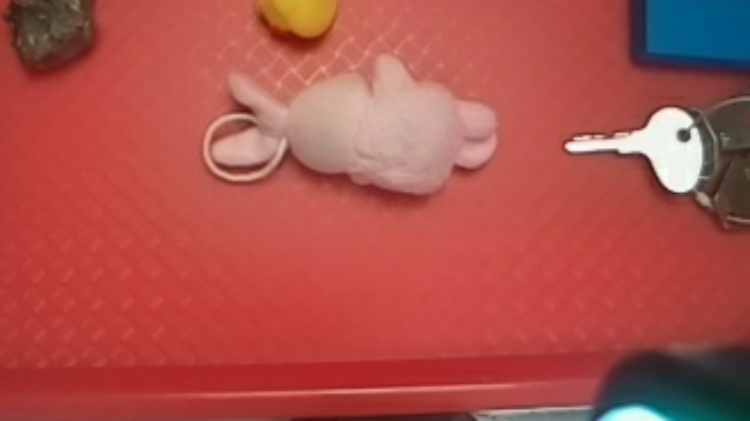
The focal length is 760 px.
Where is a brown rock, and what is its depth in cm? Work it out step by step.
Position in the image: (51, 19)
Edges: (12, 42), (94, 1)
Size in the image = √((94 − 12)² + (42 − 1)²) = 92 px
True size ≈ 3.6 cm
Depth = focal length × true size / size in the image = 760 × 3.6 / 92 = 29.7 cm
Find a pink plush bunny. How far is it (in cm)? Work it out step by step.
Position in the image: (371, 124)
Edges: (241, 106), (498, 137)
Size in the image = √((498 − 241)² + (137 − 106)²) = 259 px
True size ≈ 10.1 cm
Depth = focal length × true size / size in the image = 760 × 10.1 / 259 = 29.6 cm
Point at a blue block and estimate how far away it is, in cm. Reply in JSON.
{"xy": [716, 28], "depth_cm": 29.3}
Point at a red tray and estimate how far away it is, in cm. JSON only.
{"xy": [200, 323], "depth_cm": 29.4}
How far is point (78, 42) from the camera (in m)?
0.298
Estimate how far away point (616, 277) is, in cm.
29.7
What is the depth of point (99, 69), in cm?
30.4
